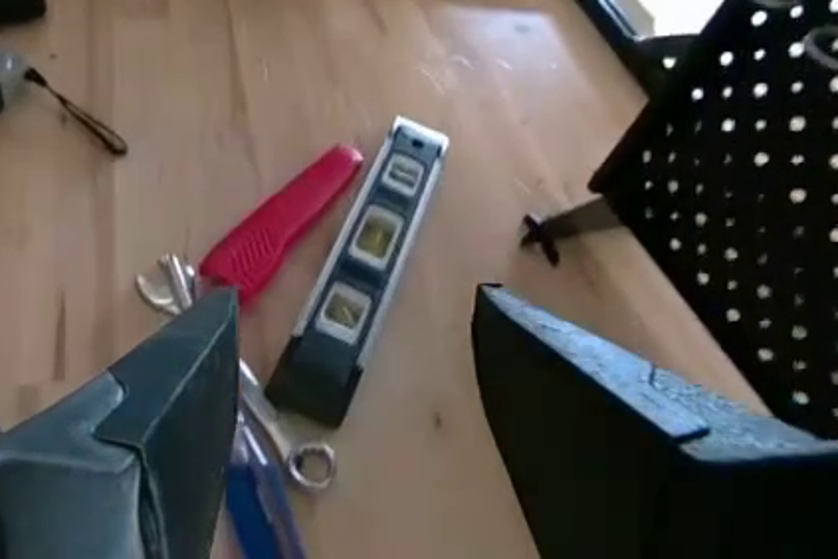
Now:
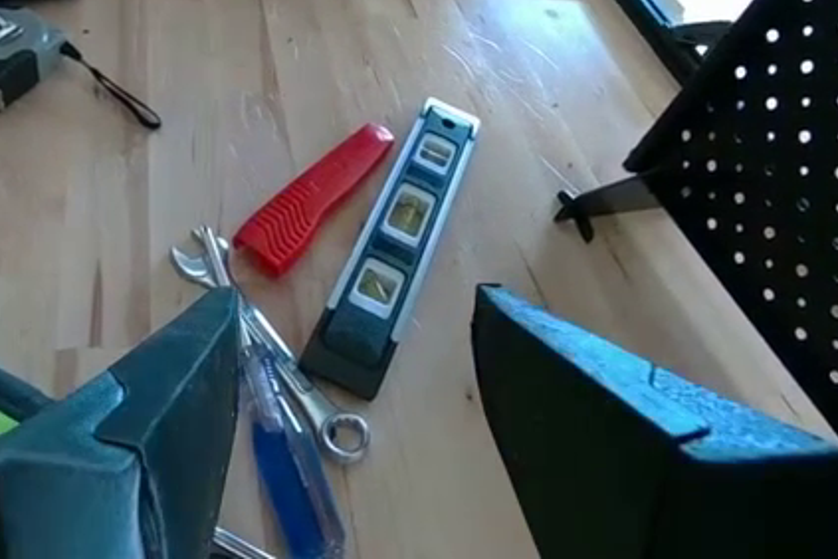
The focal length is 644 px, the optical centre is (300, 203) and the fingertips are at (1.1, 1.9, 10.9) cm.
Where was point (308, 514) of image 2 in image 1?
[273, 550]
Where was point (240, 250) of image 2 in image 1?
[207, 277]
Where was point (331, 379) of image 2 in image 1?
[298, 408]
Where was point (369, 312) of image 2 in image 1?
[336, 338]
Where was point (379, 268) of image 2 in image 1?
[346, 292]
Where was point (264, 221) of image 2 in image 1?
[231, 246]
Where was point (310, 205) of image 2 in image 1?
[277, 229]
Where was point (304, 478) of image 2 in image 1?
[268, 513]
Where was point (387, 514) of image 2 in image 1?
[353, 544]
